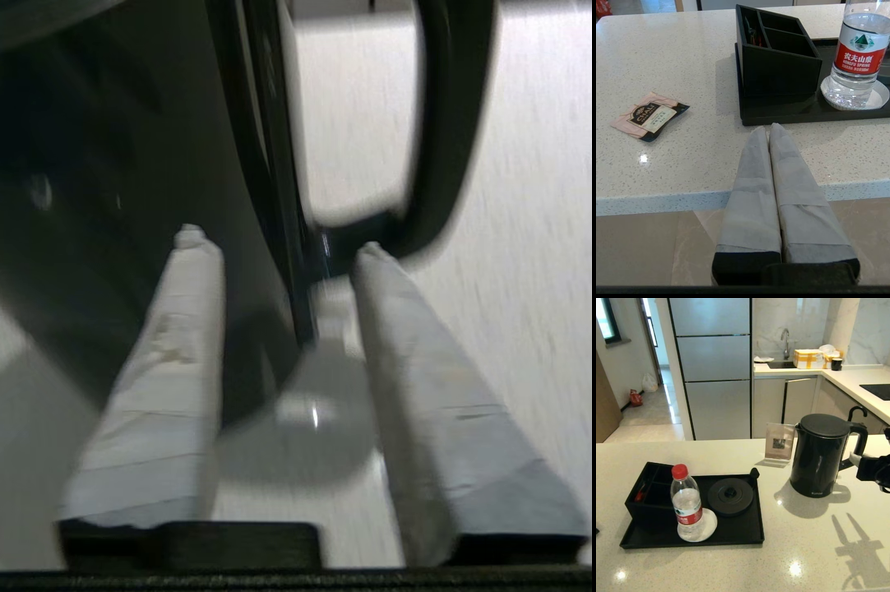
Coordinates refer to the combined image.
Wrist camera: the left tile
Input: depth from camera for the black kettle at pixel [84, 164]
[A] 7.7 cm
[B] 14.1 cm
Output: [B] 14.1 cm
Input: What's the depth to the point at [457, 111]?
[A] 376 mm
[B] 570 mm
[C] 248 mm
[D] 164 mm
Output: [D] 164 mm
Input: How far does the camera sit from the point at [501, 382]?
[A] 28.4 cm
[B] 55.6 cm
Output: [A] 28.4 cm
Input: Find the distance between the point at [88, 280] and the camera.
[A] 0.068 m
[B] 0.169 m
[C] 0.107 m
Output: [B] 0.169 m
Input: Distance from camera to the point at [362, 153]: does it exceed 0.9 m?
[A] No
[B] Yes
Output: [A] No
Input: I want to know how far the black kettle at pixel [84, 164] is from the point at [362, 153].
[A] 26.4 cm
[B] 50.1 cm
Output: [A] 26.4 cm
